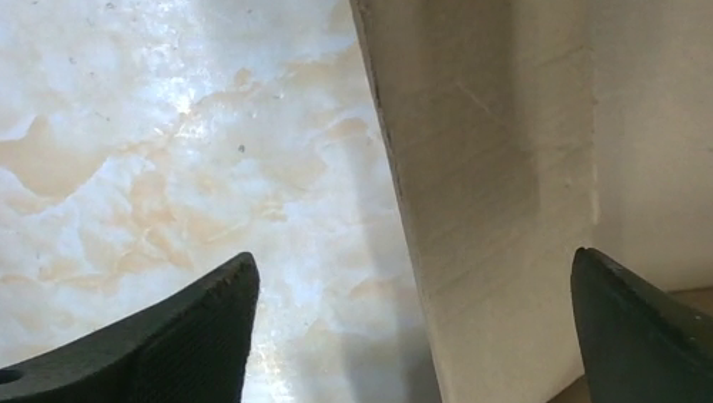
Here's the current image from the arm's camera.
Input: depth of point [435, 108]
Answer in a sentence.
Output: From the lens, point [435, 108] is about 13.4cm away.
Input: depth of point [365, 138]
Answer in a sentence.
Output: From the lens, point [365, 138] is about 20.3cm away.
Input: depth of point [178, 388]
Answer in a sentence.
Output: From the lens, point [178, 388] is about 10.1cm away.
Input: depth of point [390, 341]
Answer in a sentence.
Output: From the lens, point [390, 341] is about 25.9cm away.
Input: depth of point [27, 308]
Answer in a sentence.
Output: From the lens, point [27, 308] is about 26.4cm away.
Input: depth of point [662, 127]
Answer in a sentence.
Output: From the lens, point [662, 127] is about 19.0cm away.
